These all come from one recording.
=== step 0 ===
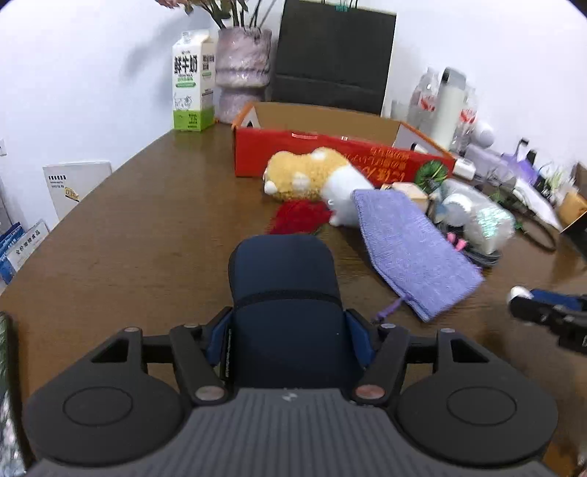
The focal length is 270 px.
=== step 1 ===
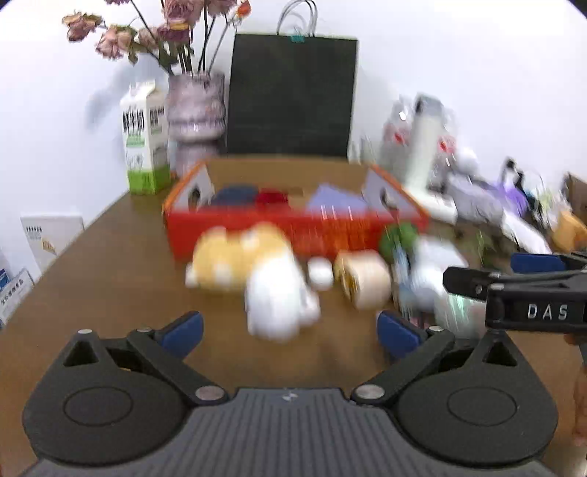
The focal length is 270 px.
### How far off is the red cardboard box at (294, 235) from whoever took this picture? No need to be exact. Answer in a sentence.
It's about 31cm away.

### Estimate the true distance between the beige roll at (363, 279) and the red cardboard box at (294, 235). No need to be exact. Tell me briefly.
9cm

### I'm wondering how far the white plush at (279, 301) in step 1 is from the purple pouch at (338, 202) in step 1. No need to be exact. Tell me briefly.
~29cm

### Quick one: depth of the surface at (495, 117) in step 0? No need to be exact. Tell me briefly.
Approximately 59cm.

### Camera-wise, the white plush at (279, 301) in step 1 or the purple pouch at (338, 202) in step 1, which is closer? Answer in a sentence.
Pretty sure it's the white plush.

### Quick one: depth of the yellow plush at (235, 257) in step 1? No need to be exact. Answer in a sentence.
I'd estimate 26cm.

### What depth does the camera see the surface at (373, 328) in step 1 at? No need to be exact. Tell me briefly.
About 25cm.

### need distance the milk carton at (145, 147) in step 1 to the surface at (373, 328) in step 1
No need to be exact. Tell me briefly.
Roughly 49cm in a straight line.

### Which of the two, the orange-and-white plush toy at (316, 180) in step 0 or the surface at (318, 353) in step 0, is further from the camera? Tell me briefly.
The orange-and-white plush toy at (316, 180) in step 0, I'd say.

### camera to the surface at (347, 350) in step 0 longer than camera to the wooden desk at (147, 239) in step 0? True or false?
false

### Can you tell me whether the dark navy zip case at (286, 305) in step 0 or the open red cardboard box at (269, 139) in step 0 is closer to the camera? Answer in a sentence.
That's the dark navy zip case.

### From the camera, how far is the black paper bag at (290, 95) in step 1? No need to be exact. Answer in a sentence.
It's about 48cm away.

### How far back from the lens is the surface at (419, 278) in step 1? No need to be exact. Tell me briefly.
25cm.

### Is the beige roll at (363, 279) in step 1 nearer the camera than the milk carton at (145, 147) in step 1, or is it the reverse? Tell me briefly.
Looks like the beige roll.

